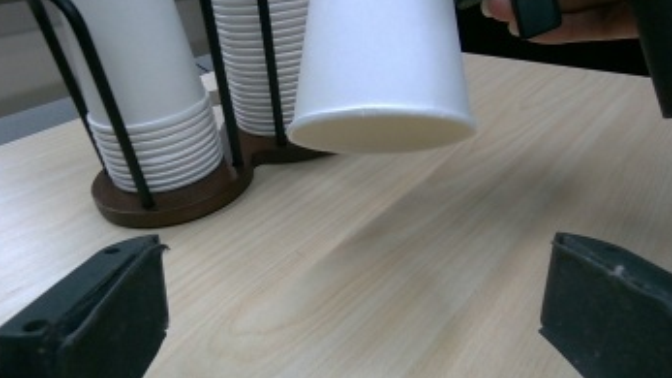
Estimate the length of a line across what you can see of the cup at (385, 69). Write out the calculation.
Real size ≈ 6.4 cm
Edges: (301, 69), (461, 69)
Apparent size = 461 - 301 = 160 px
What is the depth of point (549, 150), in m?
0.295
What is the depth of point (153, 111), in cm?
23.4
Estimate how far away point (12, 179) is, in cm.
31.8
